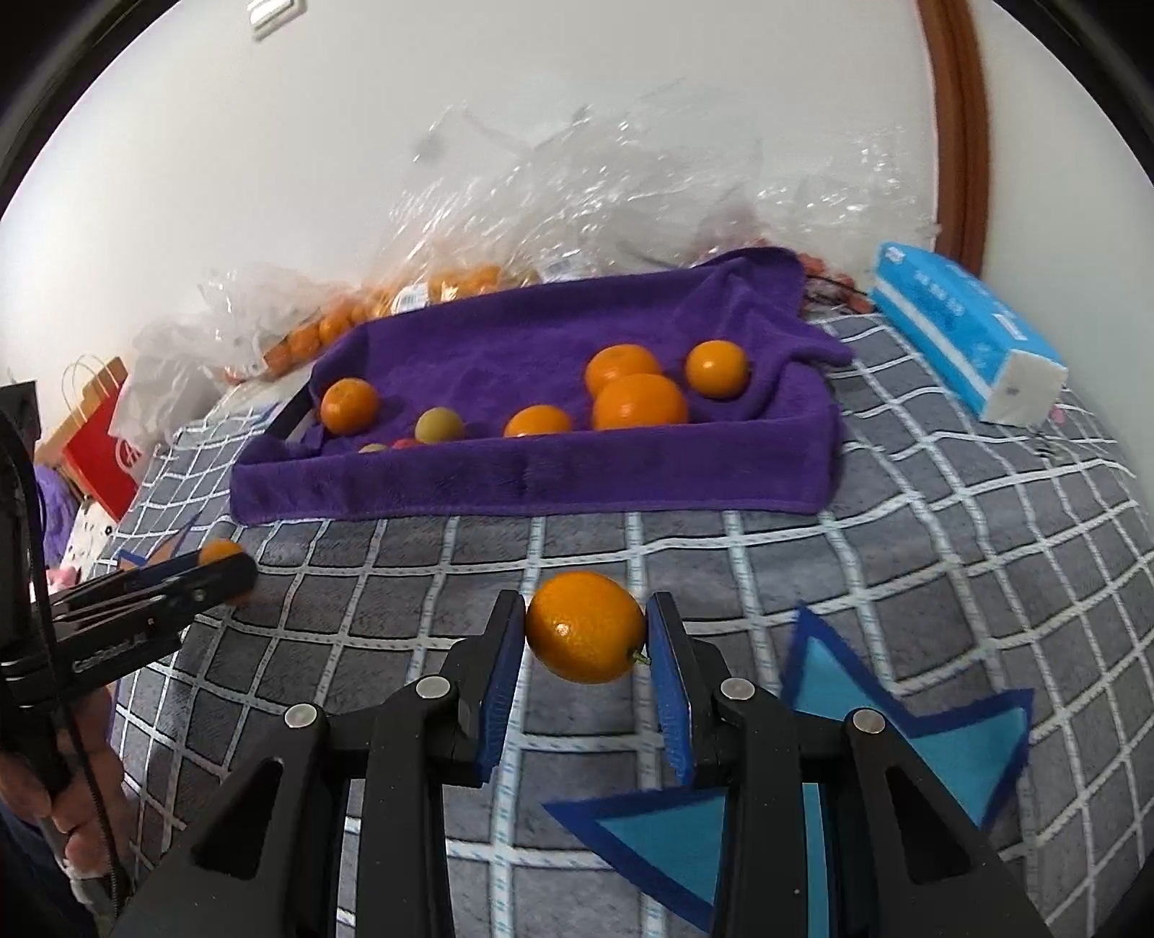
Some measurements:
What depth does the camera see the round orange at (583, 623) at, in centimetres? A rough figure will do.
Close to 10 cm.
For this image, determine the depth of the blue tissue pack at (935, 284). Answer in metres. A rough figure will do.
The camera is 0.20 m from the blue tissue pack at (935, 284).
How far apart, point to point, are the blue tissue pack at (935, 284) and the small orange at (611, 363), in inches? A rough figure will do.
Roughly 9 in.
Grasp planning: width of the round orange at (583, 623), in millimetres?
Roughly 30 mm.
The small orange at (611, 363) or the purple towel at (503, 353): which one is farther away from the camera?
The purple towel is farther.
